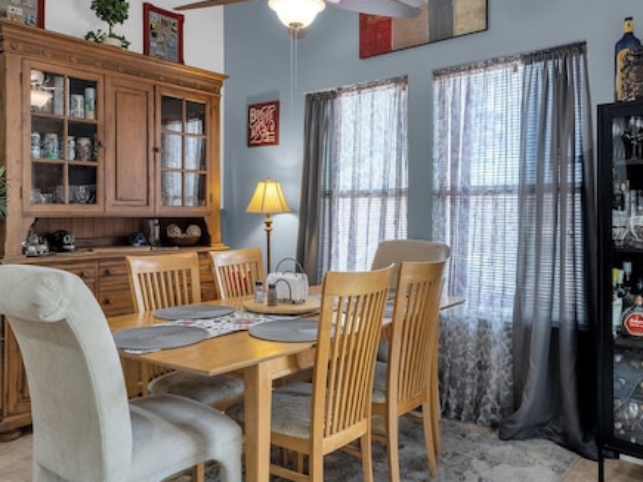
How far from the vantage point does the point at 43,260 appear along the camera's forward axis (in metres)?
3.12

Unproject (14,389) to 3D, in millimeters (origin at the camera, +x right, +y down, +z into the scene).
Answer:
(-1636, 787, 3025)

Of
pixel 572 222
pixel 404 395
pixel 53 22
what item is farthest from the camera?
pixel 53 22

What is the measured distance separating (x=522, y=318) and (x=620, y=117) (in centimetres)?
117

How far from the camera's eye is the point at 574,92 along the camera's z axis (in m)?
2.89

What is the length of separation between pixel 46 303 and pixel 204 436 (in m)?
0.71

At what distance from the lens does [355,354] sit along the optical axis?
208 cm

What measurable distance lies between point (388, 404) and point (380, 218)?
1.64 m

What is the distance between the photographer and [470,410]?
10.9 ft

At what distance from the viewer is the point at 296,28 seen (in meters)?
2.26

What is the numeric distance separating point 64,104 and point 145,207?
821mm

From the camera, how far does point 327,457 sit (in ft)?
9.08

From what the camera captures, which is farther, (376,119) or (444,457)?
(376,119)

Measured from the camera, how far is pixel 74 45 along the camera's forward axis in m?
3.30

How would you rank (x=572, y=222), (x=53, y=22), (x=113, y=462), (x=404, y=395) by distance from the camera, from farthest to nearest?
(x=53, y=22)
(x=572, y=222)
(x=404, y=395)
(x=113, y=462)

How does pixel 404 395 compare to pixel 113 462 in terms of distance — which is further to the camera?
pixel 404 395

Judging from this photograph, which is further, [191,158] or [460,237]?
[191,158]

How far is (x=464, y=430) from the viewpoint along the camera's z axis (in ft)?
10.4

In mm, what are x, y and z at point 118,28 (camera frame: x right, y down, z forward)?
(-1459, -1531, 3955)

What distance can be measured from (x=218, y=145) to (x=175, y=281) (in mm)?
1658

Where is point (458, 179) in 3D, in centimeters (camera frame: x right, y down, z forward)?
(83, -37, 335)

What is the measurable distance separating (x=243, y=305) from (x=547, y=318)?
1611 mm

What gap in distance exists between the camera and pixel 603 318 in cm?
259
